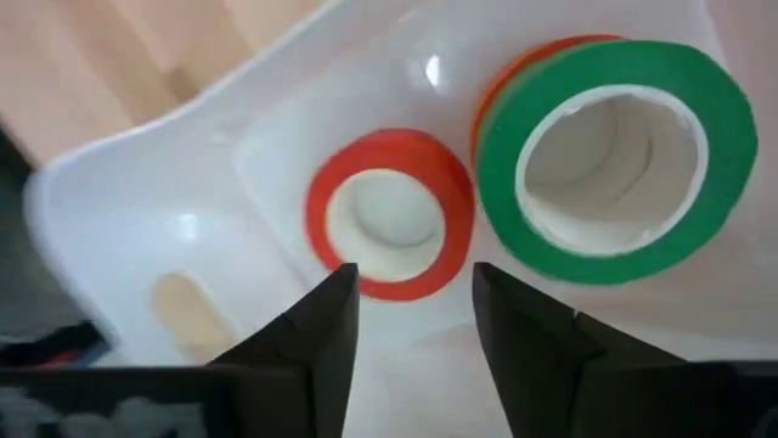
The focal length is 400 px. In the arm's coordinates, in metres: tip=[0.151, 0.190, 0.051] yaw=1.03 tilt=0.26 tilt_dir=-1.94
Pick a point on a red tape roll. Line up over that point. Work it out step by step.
Red tape roll: pixel (389, 213)
Going straight down, the gripper lands at: (444, 225)
Gap right in the image ≈ -0.024 m
Gap up in the image ≈ -0.003 m
Image right, in the arm's axes = (cos(yaw), sin(yaw)) = (cos(1.03), sin(1.03)) = (0.515, 0.857)
Image up, in the arm's axes = (-sin(yaw), cos(yaw)) = (-0.857, 0.515)
Move = gap right × image right + gap up × image up = -0.024 × (0.515, 0.857) + (-0.003) × (-0.857, 0.515) = (-0.010, -0.022) m
Target = tip + move = (0.151, 0.190) + (-0.010, -0.022) = (0.141, 0.168) m
Length of the move = √((-0.010)² + (-0.022)²) = 0.024 m
Lined up before the move (within 0.02 m)? 0.024 ≥ 0.02, so no
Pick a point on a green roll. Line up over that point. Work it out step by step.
Green roll: pixel (608, 158)
Going straight down, the gripper lands at: (444, 225)
Gap right in the image ≈ 0.054 m
Gap up in the image ≈ 0.024 m
Image right, in the arm's axes = (cos(yaw), sin(yaw)) = (cos(1.03), sin(1.03)) = (0.515, 0.857)
Image up, in the arm's axes = (-sin(yaw), cos(yaw)) = (-0.857, 0.515)
Move = gap right × image right + gap up × image up = 0.054 × (0.515, 0.857) + 0.024 × (-0.857, 0.515) = (0.007, 0.059) m
Target = tip + move = (0.151, 0.190) + (0.007, 0.059) = (0.158, 0.249) m
Length of the move = √(0.007² + 0.059²) = 0.059 m
Lined up before the move (within 0.02 m)? 0.059 ≥ 0.02, so no
